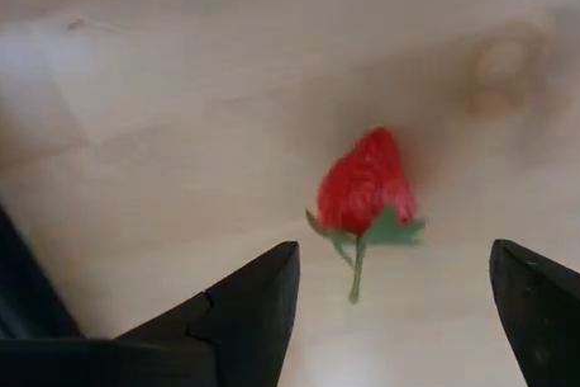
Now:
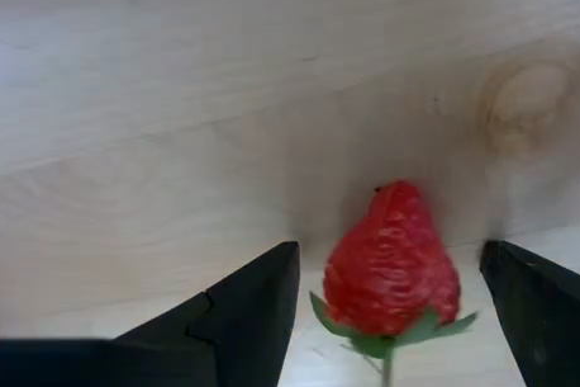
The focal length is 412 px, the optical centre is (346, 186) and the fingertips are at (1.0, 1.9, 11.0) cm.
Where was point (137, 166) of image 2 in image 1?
[213, 127]
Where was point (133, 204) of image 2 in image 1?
[209, 157]
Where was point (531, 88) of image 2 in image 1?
[499, 60]
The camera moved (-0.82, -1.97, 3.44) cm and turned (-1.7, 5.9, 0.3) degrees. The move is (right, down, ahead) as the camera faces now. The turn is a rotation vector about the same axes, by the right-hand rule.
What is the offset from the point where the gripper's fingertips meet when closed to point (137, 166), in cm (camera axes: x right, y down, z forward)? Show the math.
Same point in image 1: (213, 127)
Lens distortion: small
Corrected for the turn = (213, 127) rotated by (1.7, -5.9, -0.3) degrees = (163, 113)
Parallax in y = 113 - 166 = -53 px
Pixels from centre = 113 - 186 = -73 px
Depth = (focal length * move down - pixels from centre * move ahead) / parallax = (412 * (-1.97) - (-73) * 3.44) / (-53) = (-811.64 - (-251.12)) / (-53) = -560.52 / (-53) = 10.6 cm
Right of the camera = (x - centre x) * depth / focal length = (137 - 346) * 10.6 / 412 = -5.4 cm
Down from the camera = (y - centre y) * depth / focal length = (166 - 186) * 10.6 / 412 = -0.5 cm
Offset = (right, down, depth) - fingertips = (-5.4, -0.5, 10.6) - (1.0, 1.9, 11.0) = (-6.4, -2.4, -0.4) cm
Would the fingertips close on that exact spot? no
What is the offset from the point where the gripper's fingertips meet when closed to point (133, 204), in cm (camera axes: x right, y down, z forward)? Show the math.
Same point in image 1: (209, 157)
Lens distortion: small
Corrected for the turn = (209, 157) rotated by (1.7, -5.9, -0.3) degrees = (159, 144)
Parallax in y = 144 - 204 = -60 px
Pixels from centre = 144 - 186 = -42 px
Depth = (focal length * move down - pixels from centre * move ahead) / parallax = (412 * (-1.97) - (-42) * 3.44) / (-60) = (-811.64 - (-144.48)) / (-60) = -667.16 / (-60) = 11.1 cm
Right of the camera = (x - centre x) * depth / focal length = (133 - 346) * 11.1 / 412 = -5.7 cm
Down from the camera = (y - centre y) * depth / focal length = (204 - 186) * 11.1 / 412 = 0.5 cm
Offset = (right, down, depth) - fingertips = (-5.7, 0.5, 11.1) - (1.0, 1.9, 11.0) = (-6.7, -1.4, 0.1) cm
Would the fingertips close on that exact spot? no
